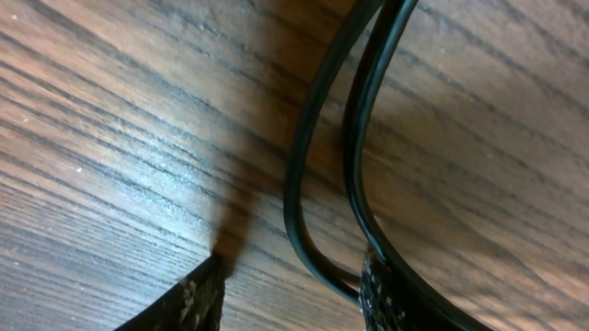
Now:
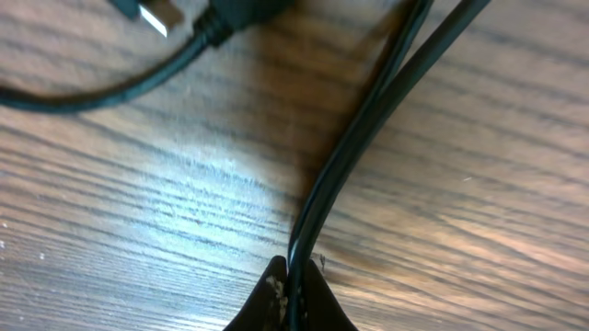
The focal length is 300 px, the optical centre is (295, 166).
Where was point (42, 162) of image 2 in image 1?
out of view
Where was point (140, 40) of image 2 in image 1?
out of view
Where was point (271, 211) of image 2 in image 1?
[227, 154]
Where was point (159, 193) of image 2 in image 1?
[68, 97]
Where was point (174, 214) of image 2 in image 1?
[88, 134]
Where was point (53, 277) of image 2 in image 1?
out of view
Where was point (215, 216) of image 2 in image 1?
[148, 148]
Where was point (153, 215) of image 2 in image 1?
[57, 130]
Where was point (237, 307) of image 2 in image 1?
[166, 285]
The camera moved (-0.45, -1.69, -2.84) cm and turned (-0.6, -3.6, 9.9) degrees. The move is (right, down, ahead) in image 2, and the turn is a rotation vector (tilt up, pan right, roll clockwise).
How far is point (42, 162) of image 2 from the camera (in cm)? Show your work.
Match in image 1: out of view, so can't triangulate
Estimated depth ≈ 9.2 cm
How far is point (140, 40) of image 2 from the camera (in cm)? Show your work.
Match in image 1: out of view, so can't triangulate
Estimated depth ≈ 7.6 cm
